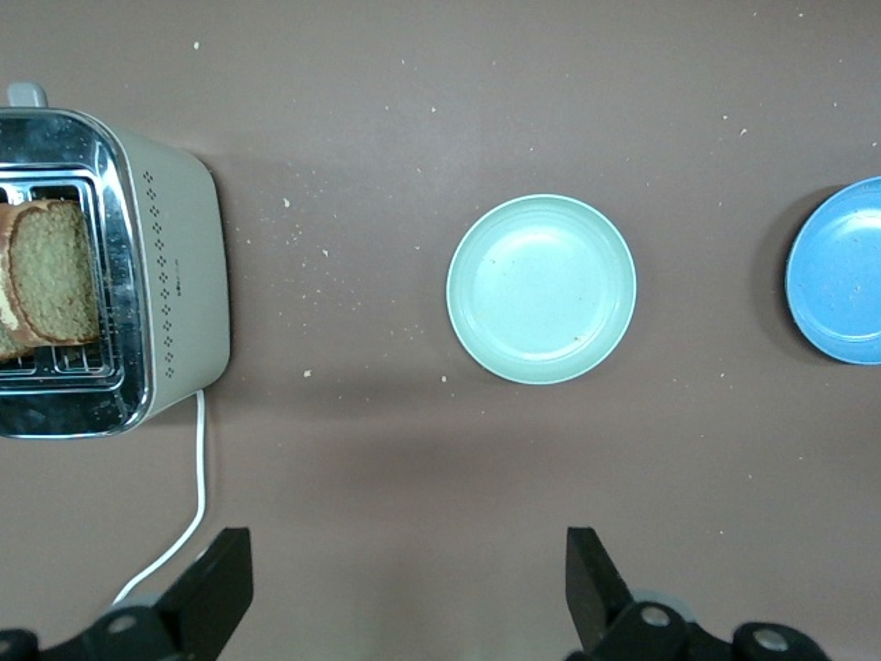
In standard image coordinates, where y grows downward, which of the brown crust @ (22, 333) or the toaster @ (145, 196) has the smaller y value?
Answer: the toaster
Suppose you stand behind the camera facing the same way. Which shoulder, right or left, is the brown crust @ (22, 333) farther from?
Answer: right
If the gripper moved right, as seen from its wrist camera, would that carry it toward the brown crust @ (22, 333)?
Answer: no
